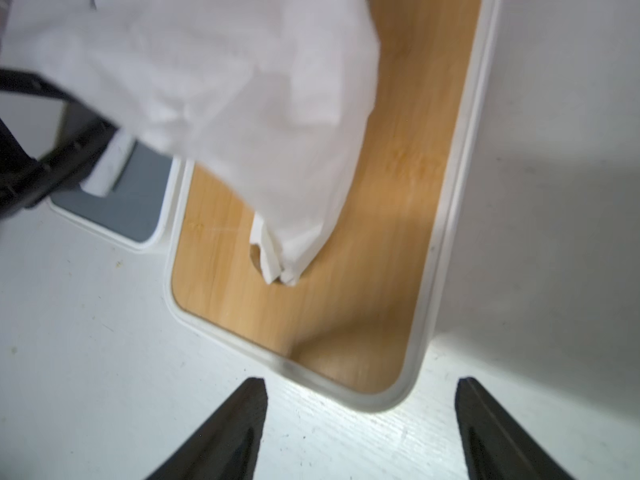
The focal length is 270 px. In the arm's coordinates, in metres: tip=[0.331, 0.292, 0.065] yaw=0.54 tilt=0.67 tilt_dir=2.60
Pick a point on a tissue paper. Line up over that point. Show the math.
Tissue paper: at (214, 62)
Spot straight below the gripper: (358, 391)
Gap right in the picture ≈ -0.007 m
Gap up in the picture ≈ 0.075 m
Picture right, in the arm's axes = (cos(yaw), sin(yaw)) = (cos(0.54), sin(0.54)) = (0.858, 0.514)
Picture up, in the arm's axes = (-sin(yaw), cos(yaw)) = (-0.514, 0.858)
Move = gap right · picture right + gap up · picture up = -0.007 · (0.858, 0.514) + 0.075 · (-0.514, 0.858) = (-0.045, 0.061) m
Goal = tip + move = (0.331, 0.292) + (-0.045, 0.061) = (0.286, 0.353) m
Length of the move = √((-0.045)² + 0.061²) = 0.076 m
Already lined up (within 0.02 m)? 0.076 ≥ 0.02, so no
